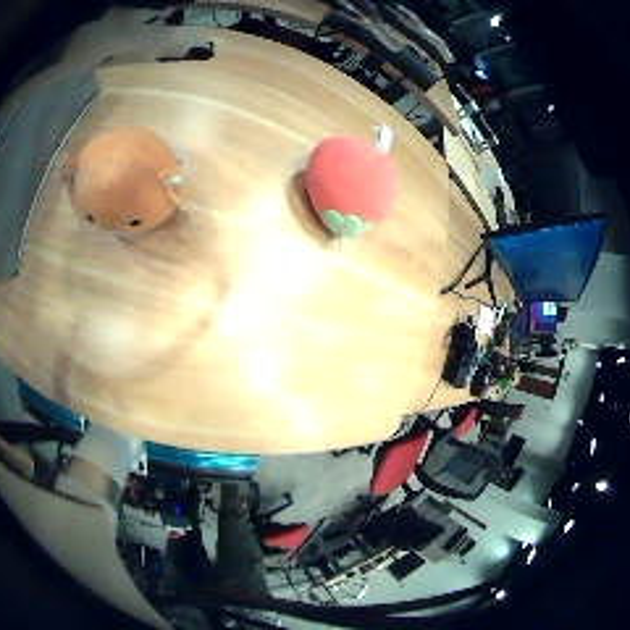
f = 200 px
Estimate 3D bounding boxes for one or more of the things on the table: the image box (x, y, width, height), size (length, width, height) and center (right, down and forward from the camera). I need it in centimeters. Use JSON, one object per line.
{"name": "red strawberry plush toy", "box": [304, 126, 95, 110], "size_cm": [14.0, 11.5, 9.1], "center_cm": [5.4, -16.8, 22.3]}

